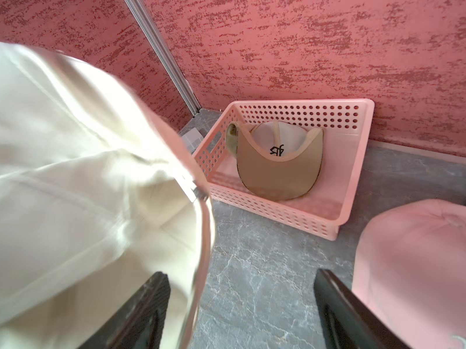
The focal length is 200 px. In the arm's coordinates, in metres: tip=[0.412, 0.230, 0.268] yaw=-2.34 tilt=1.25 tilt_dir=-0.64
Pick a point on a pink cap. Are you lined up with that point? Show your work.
Pink cap: at (437, 273)
Spot straight below the gripper: (305, 341)
Error right in the picture ≈ 0.141 m
Error up in the picture ≈ 0.035 m
Picture right, in the arm's axes = (cos(yaw), sin(yaw)) = (cos(-2.34), sin(-2.34)) = (-0.696, -0.718)
Picture up, in the arm's axes = (-sin(yaw), cos(yaw)) = (0.718, -0.696)
Move = error right × picture right + error up × picture up = 0.141 × (-0.696, -0.718) + 0.035 × (0.718, -0.696) = (-0.073, -0.126) m
New position = tip + move = (0.412, 0.230) + (-0.073, -0.126) = (0.339, 0.104) m
Distance to move = √((-0.073)² + (-0.126)²) = 0.146 m
Lined up (within 0.02 m)? 0.146 ≥ 0.02, so no
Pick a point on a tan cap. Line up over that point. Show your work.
Tan cap: at (278, 172)
Spot straight below the gripper: (305, 341)
Error right in the picture ≈ 0.006 m (measured in the arm's xy plane; from this camera angle, the point appears left of the landing spot)
Error up in the picture ≈ 0.253 m
Picture right, in the arm's axes = (cos(yaw), sin(yaw)) = (cos(-2.34), sin(-2.34)) = (-0.696, -0.718)
Picture up, in the arm's axes = (-sin(yaw), cos(yaw)) = (0.718, -0.696)
Move = error right × picture right + error up × picture up = 0.006 × (-0.696, -0.718) + 0.253 × (0.718, -0.696) = (0.177, -0.180) m
New position = tip + move = (0.412, 0.230) + (0.177, -0.180) = (0.589, 0.050) m
Distance to move = √(0.177² + (-0.180)²) = 0.252 m
Lined up already (within 0.02 m)? 0.252 ≥ 0.02, so no
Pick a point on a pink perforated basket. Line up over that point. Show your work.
Pink perforated basket: at (331, 205)
Spot straight below the gripper: (305, 341)
Error right in the picture ≈ 0.085 m
Error up in the picture ≈ 0.178 m
Picture right, in the arm's axes = (cos(yaw), sin(yaw)) = (cos(-2.34), sin(-2.34)) = (-0.696, -0.718)
Picture up, in the arm's axes = (-sin(yaw), cos(yaw)) = (0.718, -0.696)
Move = error right × picture right + error up × picture up = 0.085 × (-0.696, -0.718) + 0.178 × (0.718, -0.696) = (0.069, -0.185) m
New position = tip + move = (0.412, 0.230) + (0.069, -0.185) = (0.481, 0.045) m
Distance to move = √(0.069² + (-0.185)²) = 0.197 m
Lined up already (within 0.02 m)? 0.197 ≥ 0.02, so no
